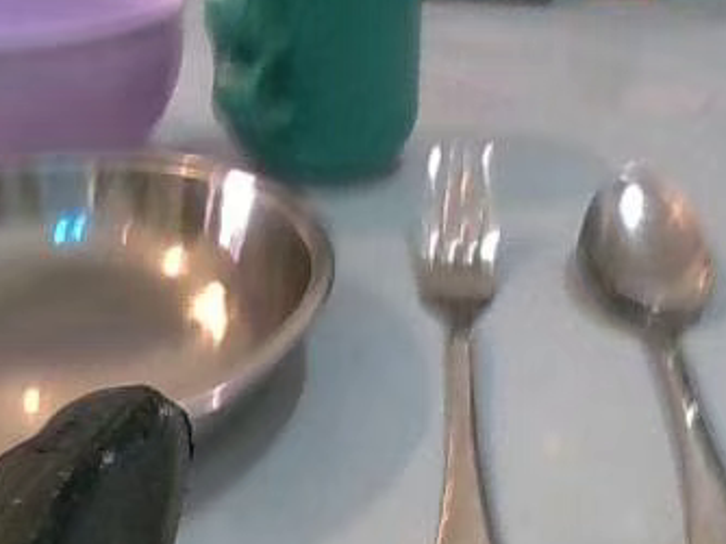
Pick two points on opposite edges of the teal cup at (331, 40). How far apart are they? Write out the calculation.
Actual size: about 7.4 cm
Edge pixels: (209, 40), (420, 40)
Apparent size = 420 - 209 = 211 px
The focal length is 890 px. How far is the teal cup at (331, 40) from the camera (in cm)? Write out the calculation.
Distance = focal length * actual size / apparent size = 890 * 7.4 / 211 = 31.2 cm
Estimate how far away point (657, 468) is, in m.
0.203
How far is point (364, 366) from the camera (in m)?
0.232
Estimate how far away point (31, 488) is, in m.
0.072
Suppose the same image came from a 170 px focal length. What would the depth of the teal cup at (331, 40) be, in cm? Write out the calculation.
Distance = focal length * actual size / apparent size = 170 * 7.4 / 211 = 6.0 cm
